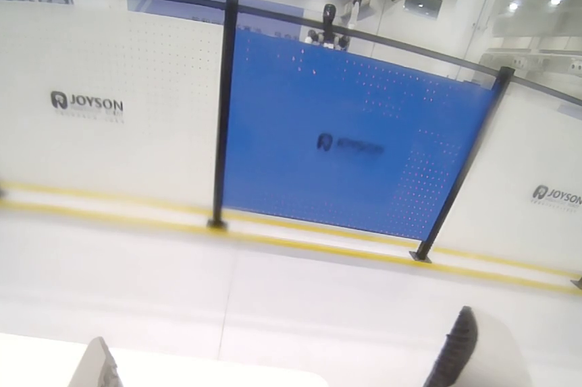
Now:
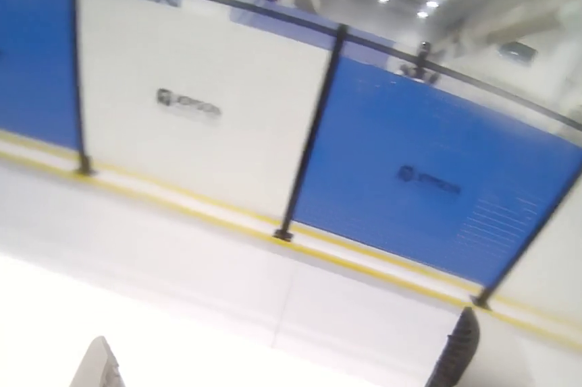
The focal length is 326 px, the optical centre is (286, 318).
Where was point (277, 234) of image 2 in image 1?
[211, 225]
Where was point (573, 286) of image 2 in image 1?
[504, 226]
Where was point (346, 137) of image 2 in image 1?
[259, 113]
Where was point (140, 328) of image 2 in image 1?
[34, 361]
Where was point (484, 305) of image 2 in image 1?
[424, 258]
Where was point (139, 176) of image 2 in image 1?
[52, 189]
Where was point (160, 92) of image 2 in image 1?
[53, 95]
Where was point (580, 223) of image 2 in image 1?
[500, 164]
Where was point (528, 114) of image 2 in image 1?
[434, 64]
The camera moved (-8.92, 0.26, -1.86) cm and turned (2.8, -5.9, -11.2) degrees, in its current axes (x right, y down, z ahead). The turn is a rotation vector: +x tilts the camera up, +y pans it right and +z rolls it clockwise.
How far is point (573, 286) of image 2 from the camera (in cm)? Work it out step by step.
Same point in image 1: (504, 226)
Lens distortion: too large to triangulate
Depth ≈ 211.5 cm
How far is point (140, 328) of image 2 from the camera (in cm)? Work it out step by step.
Same point in image 1: (34, 361)
Lens distortion: too large to triangulate
Depth ≈ 48.3 cm
